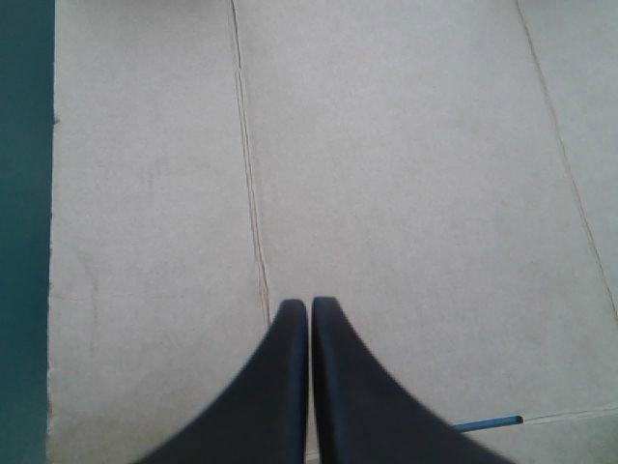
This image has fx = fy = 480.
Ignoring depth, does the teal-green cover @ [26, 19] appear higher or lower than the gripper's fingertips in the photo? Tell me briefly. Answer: In the photo, the teal-green cover @ [26, 19] appears higher than the gripper's fingertips.
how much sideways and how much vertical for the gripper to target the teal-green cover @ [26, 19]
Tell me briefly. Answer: Approximately 6.8 inches to the left and 3.0 inches up.
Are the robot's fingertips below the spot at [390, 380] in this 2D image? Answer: No.
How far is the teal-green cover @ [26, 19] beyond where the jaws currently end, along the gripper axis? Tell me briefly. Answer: Estimated 8.8 inches.
